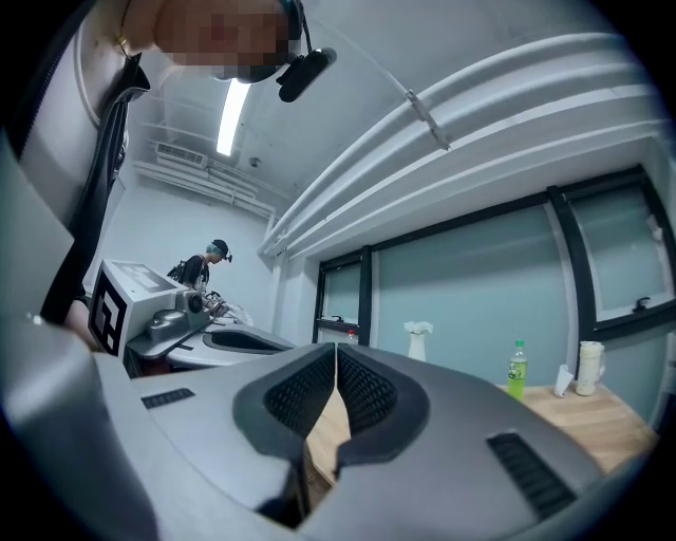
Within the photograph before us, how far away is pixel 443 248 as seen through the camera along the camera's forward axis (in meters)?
1.071

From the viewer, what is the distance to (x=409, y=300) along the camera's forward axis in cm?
120.0

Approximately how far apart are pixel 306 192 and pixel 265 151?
1.415 m

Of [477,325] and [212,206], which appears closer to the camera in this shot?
[477,325]

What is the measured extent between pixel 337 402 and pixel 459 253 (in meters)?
1.161

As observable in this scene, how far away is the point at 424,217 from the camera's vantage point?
1.038 m

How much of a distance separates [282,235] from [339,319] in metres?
1.324

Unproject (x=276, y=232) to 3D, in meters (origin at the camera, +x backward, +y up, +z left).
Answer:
(-1.848, 0.408, 0.771)

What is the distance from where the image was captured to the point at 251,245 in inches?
95.26

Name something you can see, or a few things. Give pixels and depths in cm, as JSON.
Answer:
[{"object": "white vase", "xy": [417, 339], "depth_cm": 66.6}]

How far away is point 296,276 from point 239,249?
1.075 metres

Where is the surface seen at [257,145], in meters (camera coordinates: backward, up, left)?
(-1.710, 1.659, 1.119)

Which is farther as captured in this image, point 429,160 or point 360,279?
point 360,279

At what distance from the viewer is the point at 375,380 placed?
71mm

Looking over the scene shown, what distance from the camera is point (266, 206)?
2.389m

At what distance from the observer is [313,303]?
205.8cm

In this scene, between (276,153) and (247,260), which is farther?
(247,260)

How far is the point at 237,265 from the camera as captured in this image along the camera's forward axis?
2.212 m
